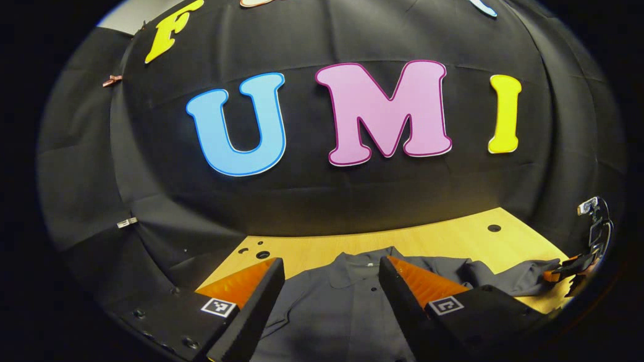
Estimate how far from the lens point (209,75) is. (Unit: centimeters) 44.6 centimeters
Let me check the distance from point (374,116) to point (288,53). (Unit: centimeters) 29.9 centimeters
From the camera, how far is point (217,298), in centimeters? 7.7 centimeters
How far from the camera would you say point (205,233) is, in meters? 0.734 meters
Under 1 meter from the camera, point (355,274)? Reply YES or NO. YES
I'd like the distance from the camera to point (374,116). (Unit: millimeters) 456 millimeters
